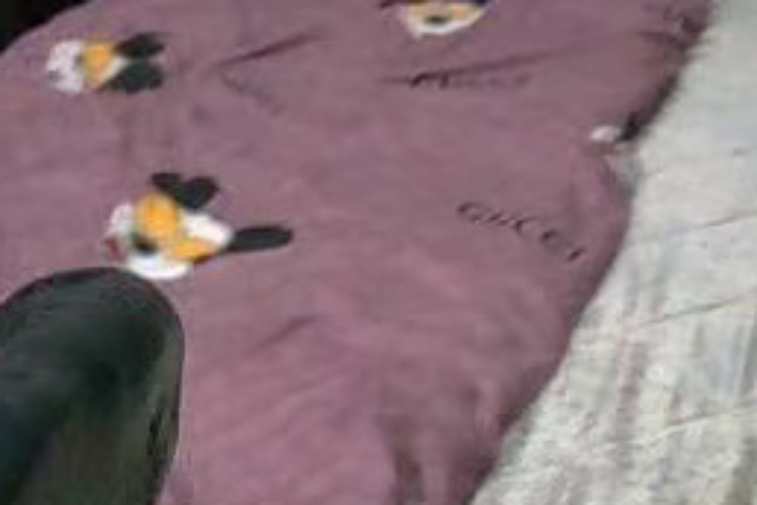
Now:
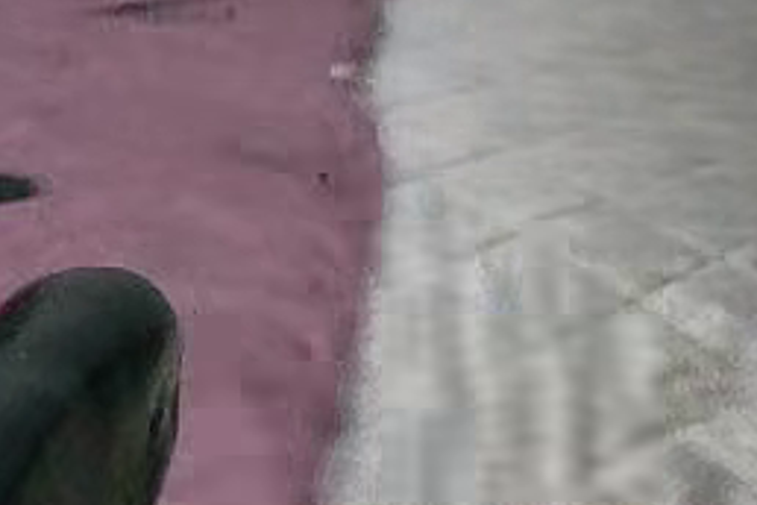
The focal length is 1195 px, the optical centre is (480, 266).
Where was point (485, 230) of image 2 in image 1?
[711, 293]
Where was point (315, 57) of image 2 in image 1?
[584, 120]
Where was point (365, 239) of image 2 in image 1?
[582, 295]
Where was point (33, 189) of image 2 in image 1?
[285, 239]
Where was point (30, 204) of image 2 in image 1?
[278, 252]
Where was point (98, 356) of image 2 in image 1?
on the gripper
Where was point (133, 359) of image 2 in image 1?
on the gripper
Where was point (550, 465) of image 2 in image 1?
out of view
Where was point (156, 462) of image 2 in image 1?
on the gripper
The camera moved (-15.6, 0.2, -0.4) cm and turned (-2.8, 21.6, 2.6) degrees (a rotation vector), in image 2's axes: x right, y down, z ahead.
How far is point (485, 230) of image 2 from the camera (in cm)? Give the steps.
Match in image 1: (711, 293)
Lens distortion: small
With the camera's turn undone = (711, 293) rotated by (2.8, -21.6, -2.6) degrees = (255, 234)
Parallax in x = 255 − 485 = -230 px
Pixels from centre = 255 − 480 = -225 px
Depth = (focal length × move right − pixels from centre × move ahead) ÷ parallax = (1195 × (-15.6) − (-225) × (-0.4)) ÷ (-230) = (-18642 − 90) ÷ (-230) = -18732 ÷ (-230) = 81.4 cm
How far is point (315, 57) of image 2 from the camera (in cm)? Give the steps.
Match in image 1: (584, 120)
Lens distortion: small
With the camera's turn undone = (584, 120) rotated by (2.8, -21.6, -2.6) degrees = (114, 58)
Parallax in x = 114 − 315 = -201 px
Pixels from centre = 114 − 480 = -366 px
Depth = (focal length × move right − pixels from centre × move ahead) ÷ parallax = (1195 × (-15.6) − (-366) × (-0.4)) ÷ (-201) = (-18642 − 146.4) ÷ (-201) = -18788.4 ÷ (-201) = 93.5 cm
